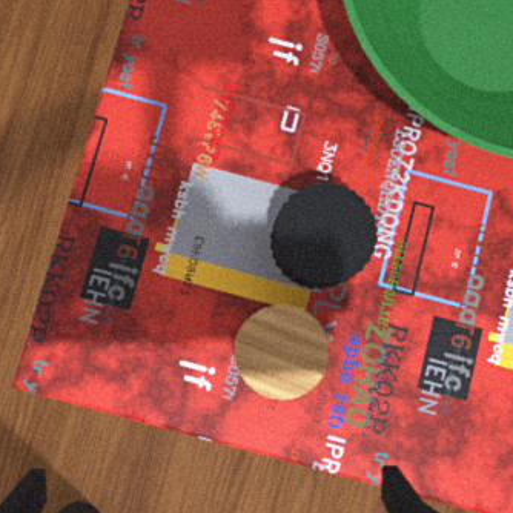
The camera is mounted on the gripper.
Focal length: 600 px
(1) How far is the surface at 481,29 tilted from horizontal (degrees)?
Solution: 0
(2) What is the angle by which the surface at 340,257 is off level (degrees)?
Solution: 0
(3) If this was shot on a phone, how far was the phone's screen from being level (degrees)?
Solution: 8
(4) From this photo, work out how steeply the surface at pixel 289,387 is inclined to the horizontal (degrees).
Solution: 0
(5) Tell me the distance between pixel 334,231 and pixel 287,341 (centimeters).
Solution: 5.2
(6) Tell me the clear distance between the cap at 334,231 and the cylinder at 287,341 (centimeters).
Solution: 1.3
